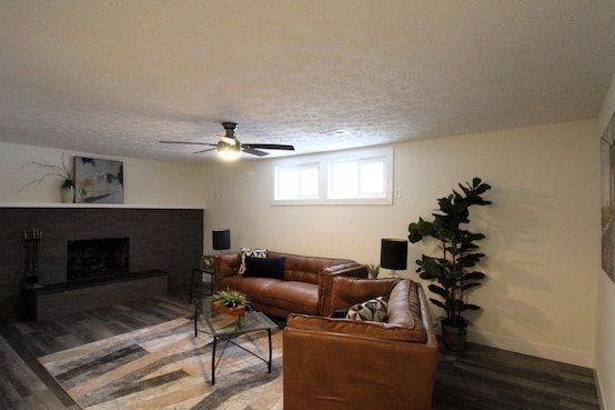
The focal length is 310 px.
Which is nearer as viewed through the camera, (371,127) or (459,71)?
(459,71)

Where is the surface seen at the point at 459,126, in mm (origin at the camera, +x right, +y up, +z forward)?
(1623, 845, 3488)

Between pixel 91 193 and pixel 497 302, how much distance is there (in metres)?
6.00

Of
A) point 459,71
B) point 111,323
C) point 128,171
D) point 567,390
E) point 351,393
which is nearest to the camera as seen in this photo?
point 351,393

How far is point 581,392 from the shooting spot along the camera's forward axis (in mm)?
2739

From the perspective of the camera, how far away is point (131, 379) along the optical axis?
267cm

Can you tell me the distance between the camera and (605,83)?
234 centimetres

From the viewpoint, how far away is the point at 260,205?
5763 mm

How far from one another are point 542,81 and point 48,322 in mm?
5860

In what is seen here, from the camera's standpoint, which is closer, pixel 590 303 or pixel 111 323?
pixel 590 303

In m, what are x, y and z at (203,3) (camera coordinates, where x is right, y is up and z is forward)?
(-0.47, 0.91, 1.43)

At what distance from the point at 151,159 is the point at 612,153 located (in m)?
6.09

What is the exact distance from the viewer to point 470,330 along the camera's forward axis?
376cm

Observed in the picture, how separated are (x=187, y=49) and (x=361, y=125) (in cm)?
203

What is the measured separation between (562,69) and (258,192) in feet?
14.9

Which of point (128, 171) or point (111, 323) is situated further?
point (128, 171)

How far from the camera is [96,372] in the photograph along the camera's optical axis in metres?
2.75

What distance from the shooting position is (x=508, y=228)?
11.7 ft

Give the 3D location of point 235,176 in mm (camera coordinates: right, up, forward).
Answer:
(-1417, 563, 6133)

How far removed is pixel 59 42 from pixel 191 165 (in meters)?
4.81

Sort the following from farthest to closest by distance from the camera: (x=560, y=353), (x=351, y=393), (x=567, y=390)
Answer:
(x=560, y=353)
(x=567, y=390)
(x=351, y=393)

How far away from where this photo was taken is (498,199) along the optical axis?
363 centimetres

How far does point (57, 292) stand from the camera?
13.7 ft
